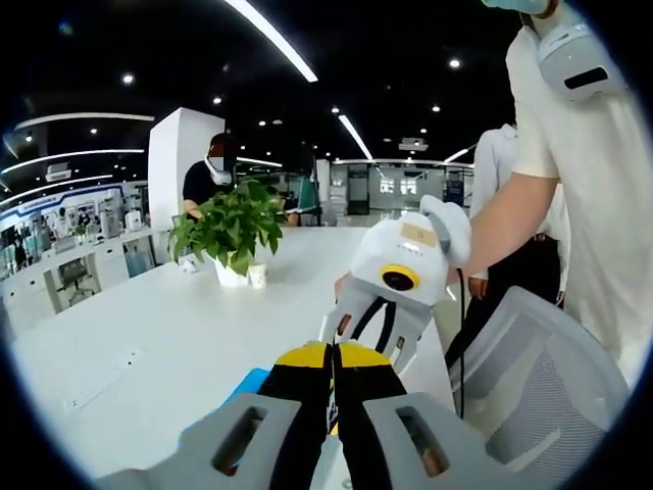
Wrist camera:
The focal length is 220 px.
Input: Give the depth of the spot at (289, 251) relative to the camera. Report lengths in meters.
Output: Somewhere near 1.065 m.
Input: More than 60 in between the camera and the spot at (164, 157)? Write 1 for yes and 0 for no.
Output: 1
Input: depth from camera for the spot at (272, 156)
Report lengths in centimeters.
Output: 473.1 cm from the camera.
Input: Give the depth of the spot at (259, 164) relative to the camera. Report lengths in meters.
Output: It's 4.777 m away.
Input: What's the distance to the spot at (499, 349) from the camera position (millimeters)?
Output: 252 mm from the camera.
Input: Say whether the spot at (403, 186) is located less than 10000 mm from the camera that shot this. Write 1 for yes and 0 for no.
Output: 1
